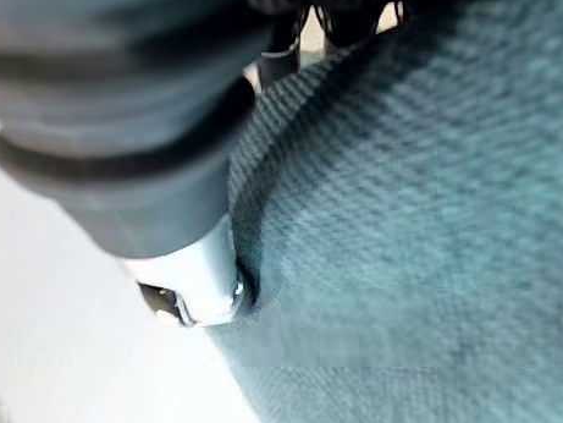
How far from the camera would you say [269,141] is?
3.63 inches

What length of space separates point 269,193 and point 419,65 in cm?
4.4

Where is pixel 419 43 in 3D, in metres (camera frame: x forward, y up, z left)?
(0.066, 0.028, -0.023)

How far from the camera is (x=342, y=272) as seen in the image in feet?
0.30

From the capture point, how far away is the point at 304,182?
8.7cm

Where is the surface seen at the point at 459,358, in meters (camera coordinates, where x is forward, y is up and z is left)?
(0.081, -0.030, -0.036)

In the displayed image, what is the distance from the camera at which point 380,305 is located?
0.09m

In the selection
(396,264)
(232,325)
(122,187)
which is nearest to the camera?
(122,187)

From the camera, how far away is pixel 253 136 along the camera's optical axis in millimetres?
95

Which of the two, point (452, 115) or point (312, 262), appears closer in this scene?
point (452, 115)

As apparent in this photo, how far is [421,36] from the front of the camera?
0.214 ft

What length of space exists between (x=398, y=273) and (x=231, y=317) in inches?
2.06

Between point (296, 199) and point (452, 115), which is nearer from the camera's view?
point (452, 115)

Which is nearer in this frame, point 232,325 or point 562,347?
point 562,347

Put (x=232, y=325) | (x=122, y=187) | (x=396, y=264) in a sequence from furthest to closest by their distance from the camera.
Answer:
1. (x=232, y=325)
2. (x=396, y=264)
3. (x=122, y=187)

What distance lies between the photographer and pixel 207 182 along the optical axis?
0.06 meters

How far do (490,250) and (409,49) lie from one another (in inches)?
1.46

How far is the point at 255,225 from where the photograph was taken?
10.3 centimetres

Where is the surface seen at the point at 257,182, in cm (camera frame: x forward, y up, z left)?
(9.8, 0.7, 0.6)

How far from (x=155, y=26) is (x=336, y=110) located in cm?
4.4

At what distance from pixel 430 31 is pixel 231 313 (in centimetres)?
8.4

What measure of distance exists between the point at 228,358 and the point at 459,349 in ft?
0.29

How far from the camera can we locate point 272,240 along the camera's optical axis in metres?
0.10
